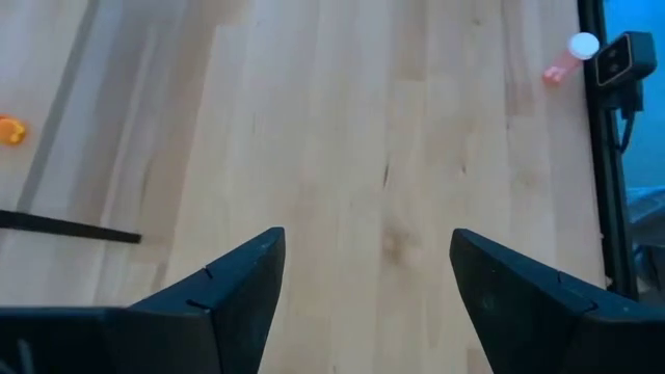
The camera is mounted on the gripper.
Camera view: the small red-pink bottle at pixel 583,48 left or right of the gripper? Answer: Right
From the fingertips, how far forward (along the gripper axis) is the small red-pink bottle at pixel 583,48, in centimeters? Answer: 28 centimeters
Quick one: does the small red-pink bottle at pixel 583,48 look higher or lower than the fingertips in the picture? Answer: Higher
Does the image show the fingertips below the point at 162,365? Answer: No
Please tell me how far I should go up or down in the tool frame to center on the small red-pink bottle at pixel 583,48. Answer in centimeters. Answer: Up by 8 centimeters
